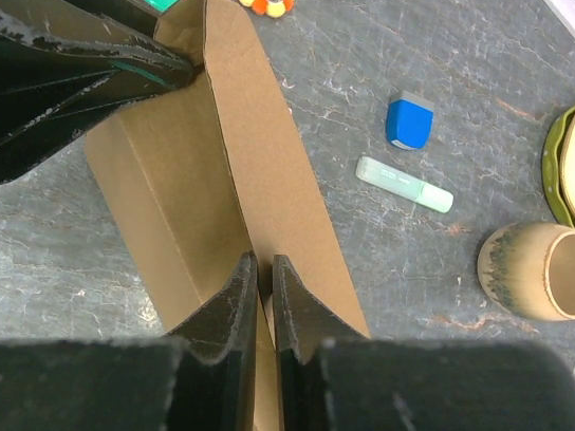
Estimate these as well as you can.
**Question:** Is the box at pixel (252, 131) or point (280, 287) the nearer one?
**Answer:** point (280, 287)

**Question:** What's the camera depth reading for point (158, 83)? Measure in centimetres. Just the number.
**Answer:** 14.1

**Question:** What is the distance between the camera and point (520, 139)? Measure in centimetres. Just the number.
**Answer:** 51.0

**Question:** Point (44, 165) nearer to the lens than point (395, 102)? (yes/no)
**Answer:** yes

